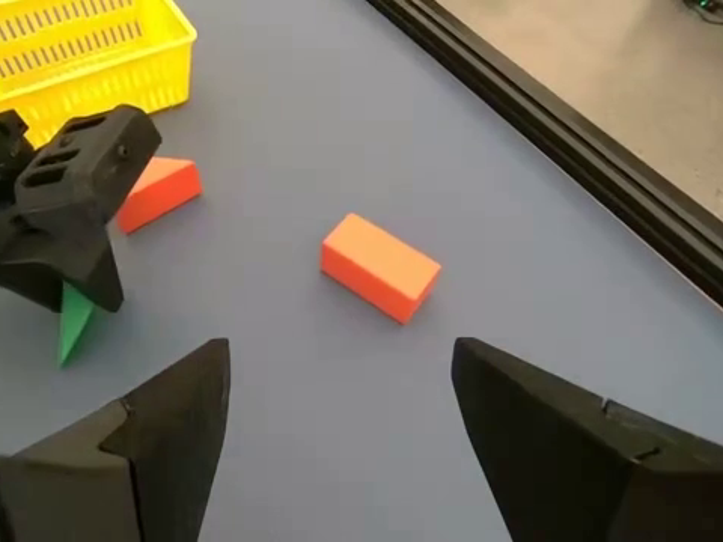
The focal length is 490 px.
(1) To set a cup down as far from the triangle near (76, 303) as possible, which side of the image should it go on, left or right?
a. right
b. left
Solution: a. right
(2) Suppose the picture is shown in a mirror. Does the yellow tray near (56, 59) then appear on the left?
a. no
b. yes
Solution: a. no
